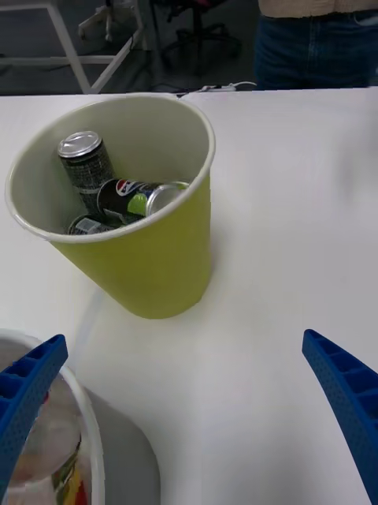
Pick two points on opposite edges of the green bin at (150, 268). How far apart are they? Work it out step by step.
Physical size ≈ 22.4 cm
Opposite edges: (106, 291), (112, 98)
Size in the image = √((112 - 106)² + (291 - 98)²) = 193 px
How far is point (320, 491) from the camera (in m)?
0.309
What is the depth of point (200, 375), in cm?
39.0
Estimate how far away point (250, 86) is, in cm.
232.5
